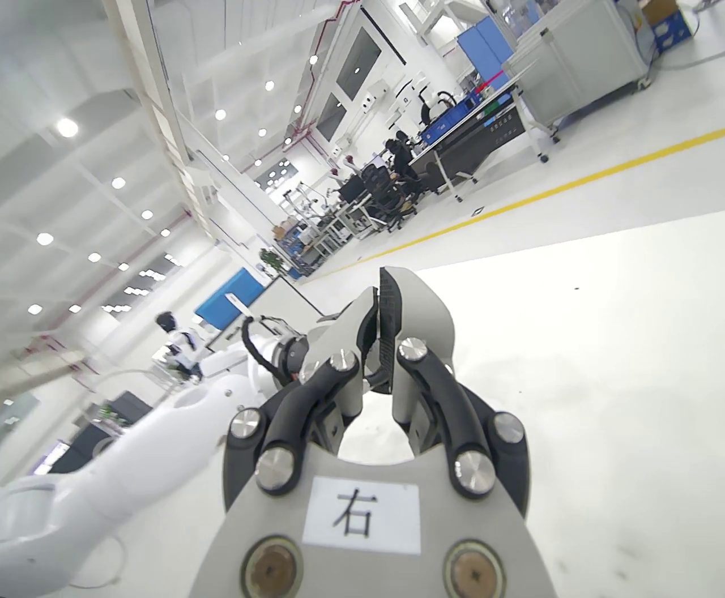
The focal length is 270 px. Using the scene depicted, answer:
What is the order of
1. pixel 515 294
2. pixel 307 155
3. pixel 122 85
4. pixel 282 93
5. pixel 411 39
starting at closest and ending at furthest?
pixel 515 294
pixel 122 85
pixel 411 39
pixel 282 93
pixel 307 155

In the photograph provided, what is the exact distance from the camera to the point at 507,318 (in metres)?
0.35

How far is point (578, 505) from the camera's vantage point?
6.88 inches

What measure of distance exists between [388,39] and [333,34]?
1140mm

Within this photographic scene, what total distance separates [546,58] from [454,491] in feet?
10.97

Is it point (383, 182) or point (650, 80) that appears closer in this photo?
point (650, 80)

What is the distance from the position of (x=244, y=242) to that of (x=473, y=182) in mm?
5297

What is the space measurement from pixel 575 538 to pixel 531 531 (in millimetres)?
31

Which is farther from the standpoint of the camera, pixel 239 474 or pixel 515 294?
pixel 515 294

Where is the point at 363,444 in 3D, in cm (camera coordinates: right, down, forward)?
(-0.3, 22.7, 38.3)

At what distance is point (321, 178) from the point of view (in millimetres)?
6651

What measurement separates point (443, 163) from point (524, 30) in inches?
55.33

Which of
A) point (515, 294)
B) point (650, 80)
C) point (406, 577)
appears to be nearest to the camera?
point (406, 577)

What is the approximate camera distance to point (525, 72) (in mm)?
2372

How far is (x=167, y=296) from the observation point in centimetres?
569.8

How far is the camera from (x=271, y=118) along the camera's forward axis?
609.6 centimetres

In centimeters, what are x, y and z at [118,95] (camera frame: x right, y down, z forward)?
(-319.2, -245.5, 312.2)

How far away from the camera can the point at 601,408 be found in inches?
8.17

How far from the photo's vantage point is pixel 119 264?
5504 millimetres

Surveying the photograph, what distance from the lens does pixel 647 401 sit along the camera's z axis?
0.19 meters

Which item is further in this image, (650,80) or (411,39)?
(411,39)

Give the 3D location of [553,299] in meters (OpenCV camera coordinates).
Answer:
(0.222, 0.015, 0.317)

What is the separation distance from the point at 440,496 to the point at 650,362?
25.3 cm
